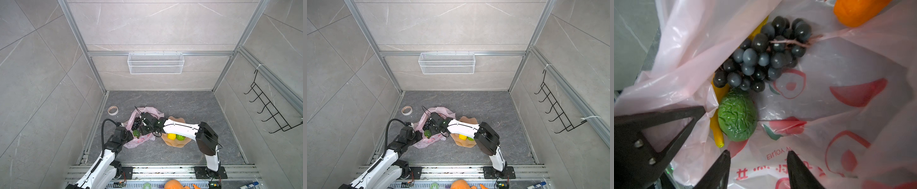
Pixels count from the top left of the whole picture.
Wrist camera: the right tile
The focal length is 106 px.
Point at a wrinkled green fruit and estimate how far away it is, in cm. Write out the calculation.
Pixel: (736, 117)
Opposite edges: (718, 116), (757, 114)
Span in the image = sqrt((757 - 718)^2 + (116 - 114)^2) = 39 px
True span ≈ 5.7 cm
Depth = focal length * true span / span in the image = 106 * 5.7 / 39 = 15.5 cm
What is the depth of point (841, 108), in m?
0.14
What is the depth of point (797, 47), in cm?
12.9
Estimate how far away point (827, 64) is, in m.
0.15
